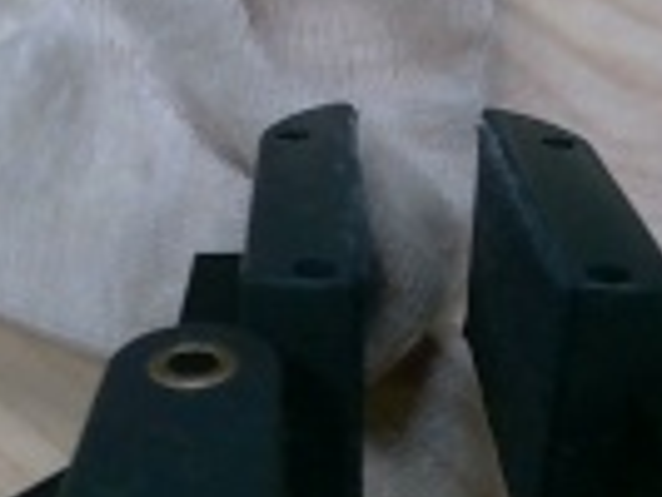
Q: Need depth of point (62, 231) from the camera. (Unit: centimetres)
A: ~10.4 centimetres
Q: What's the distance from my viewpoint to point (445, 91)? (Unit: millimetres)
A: ~115 millimetres
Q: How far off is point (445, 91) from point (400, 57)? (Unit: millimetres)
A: ~8 millimetres
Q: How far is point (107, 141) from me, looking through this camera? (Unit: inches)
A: ~4.3 inches
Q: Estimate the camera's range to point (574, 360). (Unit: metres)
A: ~0.073 metres
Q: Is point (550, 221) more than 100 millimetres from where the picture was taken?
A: No
